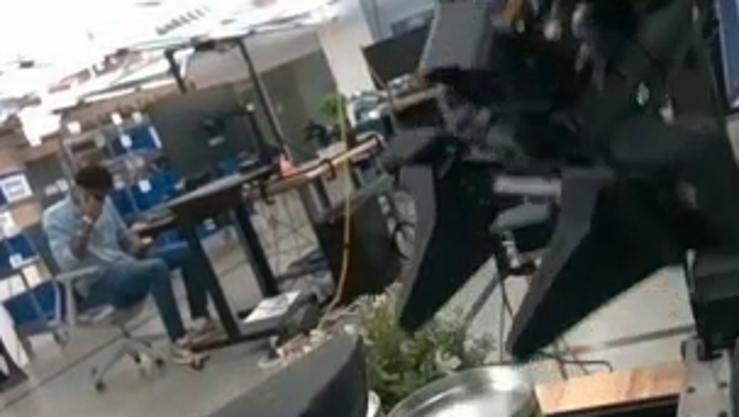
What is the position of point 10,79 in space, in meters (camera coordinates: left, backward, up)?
(2.293, -5.499, 0.834)

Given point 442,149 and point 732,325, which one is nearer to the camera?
point 442,149

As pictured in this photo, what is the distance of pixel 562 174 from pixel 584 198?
1.52 inches

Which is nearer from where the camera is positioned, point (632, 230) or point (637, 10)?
point (632, 230)

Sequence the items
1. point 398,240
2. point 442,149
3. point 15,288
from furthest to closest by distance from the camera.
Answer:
point 15,288
point 398,240
point 442,149

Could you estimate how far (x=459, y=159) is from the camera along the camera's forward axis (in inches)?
14.99

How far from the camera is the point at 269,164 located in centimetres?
487.3

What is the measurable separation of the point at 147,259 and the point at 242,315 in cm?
64.5

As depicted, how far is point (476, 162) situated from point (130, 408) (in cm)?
432.7

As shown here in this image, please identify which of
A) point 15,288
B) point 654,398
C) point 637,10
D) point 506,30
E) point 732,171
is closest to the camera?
point 732,171

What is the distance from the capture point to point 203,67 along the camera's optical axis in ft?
17.553

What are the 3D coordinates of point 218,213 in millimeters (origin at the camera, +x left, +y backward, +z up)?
(837, -4648, -31)

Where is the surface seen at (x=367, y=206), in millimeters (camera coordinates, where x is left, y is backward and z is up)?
(-1, -4937, 13)

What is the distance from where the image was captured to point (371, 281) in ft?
15.989

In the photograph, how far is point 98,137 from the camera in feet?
17.946

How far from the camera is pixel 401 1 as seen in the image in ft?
17.233

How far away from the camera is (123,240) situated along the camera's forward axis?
4.947m

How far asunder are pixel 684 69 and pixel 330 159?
15.986 feet

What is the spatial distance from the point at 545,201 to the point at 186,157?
4523 millimetres

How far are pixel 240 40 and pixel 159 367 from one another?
83.98 inches

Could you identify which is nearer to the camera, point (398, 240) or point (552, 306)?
point (552, 306)

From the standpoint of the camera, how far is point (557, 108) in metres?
0.329

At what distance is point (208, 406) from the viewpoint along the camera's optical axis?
3.962 meters
